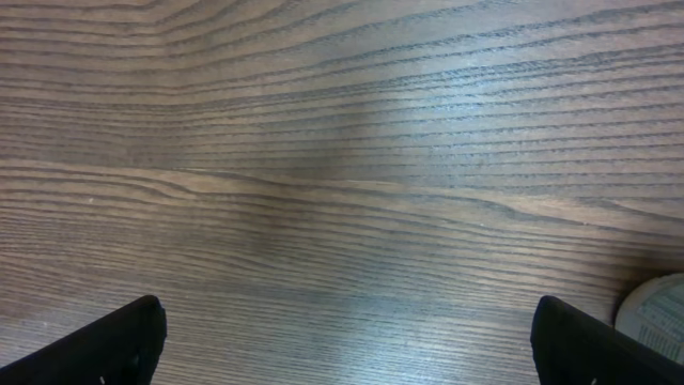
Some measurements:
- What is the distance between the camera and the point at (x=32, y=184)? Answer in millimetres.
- About 232 millimetres.
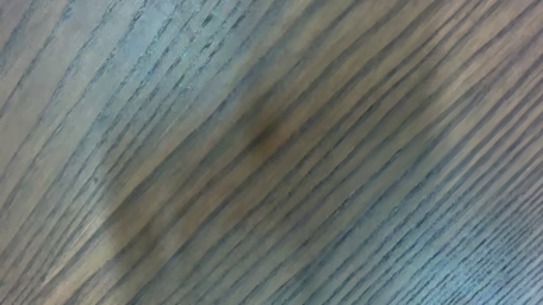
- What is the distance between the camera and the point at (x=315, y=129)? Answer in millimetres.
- About 167 millimetres.
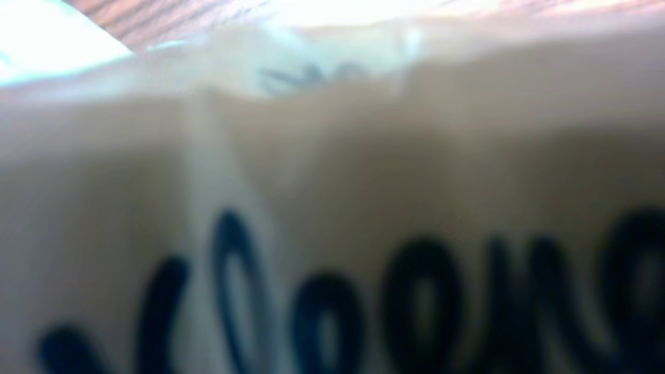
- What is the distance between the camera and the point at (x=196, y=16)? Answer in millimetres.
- About 148 millimetres.
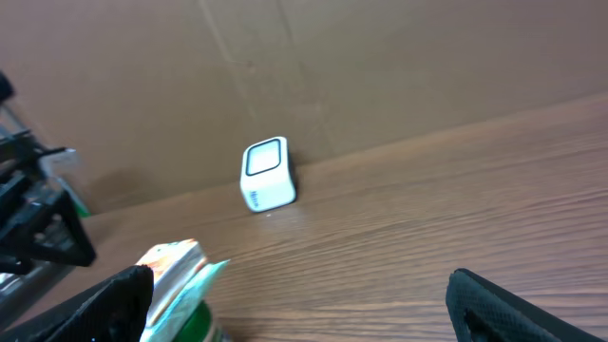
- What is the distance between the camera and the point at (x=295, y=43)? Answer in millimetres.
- About 560 millimetres.
